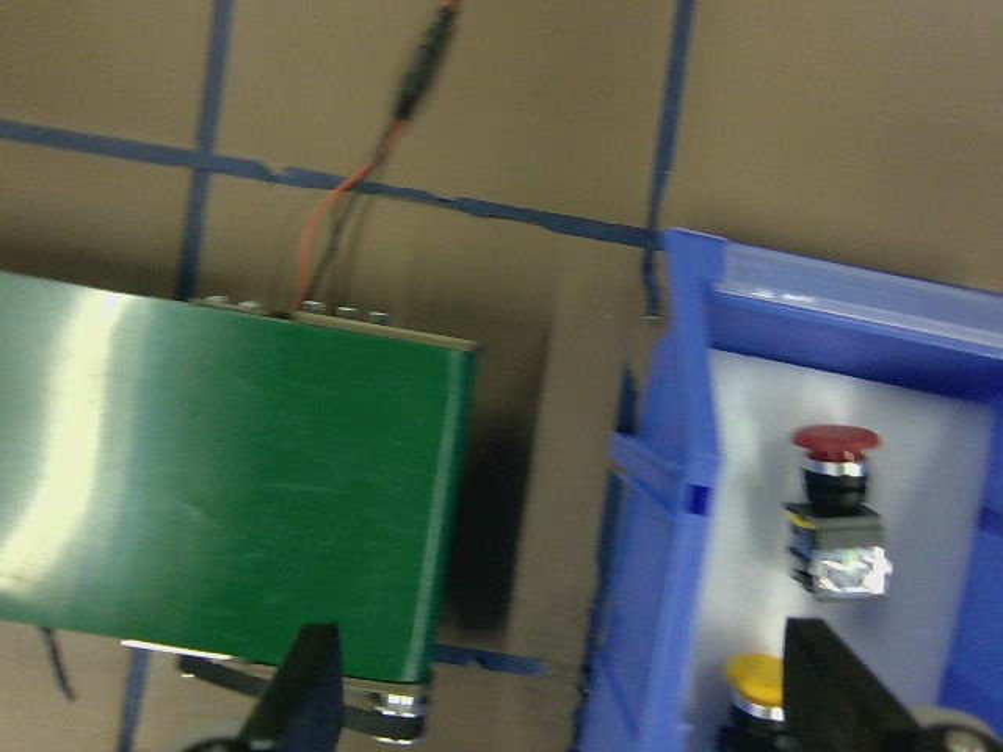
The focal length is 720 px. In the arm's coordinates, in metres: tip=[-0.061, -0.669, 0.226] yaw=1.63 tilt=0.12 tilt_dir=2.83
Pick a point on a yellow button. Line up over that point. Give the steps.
Yellow button: pixel (754, 674)
Going straight down, the gripper lands at: (512, 491)
Error right in the image ≈ 0.117 m
Error up in the image ≈ -0.088 m
Image right, in the arm's axes = (cos(yaw), sin(yaw)) = (cos(1.63), sin(1.63)) = (-0.059, 0.998)
Image up, in the arm's axes = (-sin(yaw), cos(yaw)) = (-0.998, -0.059)
Move = error right · image right + error up · image up = 0.117 · (-0.059, 0.998) + (-0.088) · (-0.998, -0.059) = (0.081, 0.122) m
Goal = tip + move = (-0.061, -0.669) + (0.081, 0.122) = (0.020, -0.547) m
Length of the move = √(0.081² + 0.122²) = 0.146 m
Lined up to begin with (within 0.02 m)? 0.146 ≥ 0.02, so no
